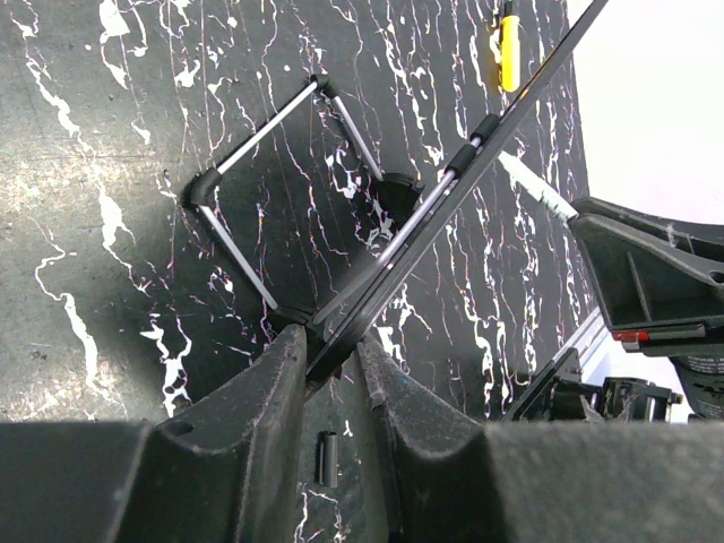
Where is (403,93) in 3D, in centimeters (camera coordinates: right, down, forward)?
(3.7, -16.1, 44.7)

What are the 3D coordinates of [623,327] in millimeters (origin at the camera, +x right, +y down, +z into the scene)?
(165, 35, 316)

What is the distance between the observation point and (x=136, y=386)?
27.1 centimetres

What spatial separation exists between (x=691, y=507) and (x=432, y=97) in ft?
1.601

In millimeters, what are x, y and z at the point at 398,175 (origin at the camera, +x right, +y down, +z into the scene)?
(31, -82, 423)

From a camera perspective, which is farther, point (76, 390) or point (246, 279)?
point (246, 279)

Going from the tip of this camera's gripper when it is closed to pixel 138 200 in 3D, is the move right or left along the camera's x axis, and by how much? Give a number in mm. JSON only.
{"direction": "left", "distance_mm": 117}

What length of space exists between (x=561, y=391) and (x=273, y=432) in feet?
2.187

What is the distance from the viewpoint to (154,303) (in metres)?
0.279

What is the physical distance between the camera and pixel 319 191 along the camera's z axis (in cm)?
37.4

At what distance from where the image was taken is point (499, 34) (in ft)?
1.884

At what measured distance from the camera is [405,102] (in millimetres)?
449

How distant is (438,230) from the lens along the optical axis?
0.164m

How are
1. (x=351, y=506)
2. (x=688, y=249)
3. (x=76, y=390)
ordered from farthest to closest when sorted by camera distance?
(x=351, y=506), (x=688, y=249), (x=76, y=390)

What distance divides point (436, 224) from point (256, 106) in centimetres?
21.6

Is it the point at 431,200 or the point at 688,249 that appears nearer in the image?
the point at 431,200

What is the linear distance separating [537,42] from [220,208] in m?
0.532

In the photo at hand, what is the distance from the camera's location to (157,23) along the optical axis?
0.279 metres

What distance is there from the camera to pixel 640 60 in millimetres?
719

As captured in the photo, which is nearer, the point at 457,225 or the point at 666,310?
the point at 666,310

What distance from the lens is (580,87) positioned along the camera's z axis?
2.556 feet

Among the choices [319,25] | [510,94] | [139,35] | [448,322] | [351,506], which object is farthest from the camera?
[510,94]

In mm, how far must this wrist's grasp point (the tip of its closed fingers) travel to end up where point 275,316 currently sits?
196

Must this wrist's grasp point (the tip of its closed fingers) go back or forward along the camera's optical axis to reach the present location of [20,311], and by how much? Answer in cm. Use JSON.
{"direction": "forward", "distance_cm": 8.1}

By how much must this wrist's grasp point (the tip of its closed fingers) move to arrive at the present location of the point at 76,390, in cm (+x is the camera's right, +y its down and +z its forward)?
(-14.0, 4.4, 9.9)

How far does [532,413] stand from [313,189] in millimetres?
447

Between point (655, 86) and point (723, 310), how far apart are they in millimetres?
564
